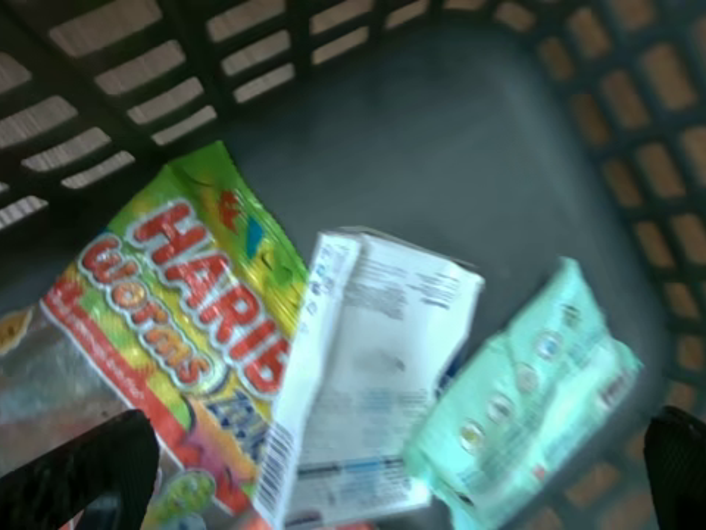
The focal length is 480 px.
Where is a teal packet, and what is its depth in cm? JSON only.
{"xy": [536, 395], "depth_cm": 21.1}
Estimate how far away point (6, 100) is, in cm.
12.5
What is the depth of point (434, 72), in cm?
23.4
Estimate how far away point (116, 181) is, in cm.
19.5
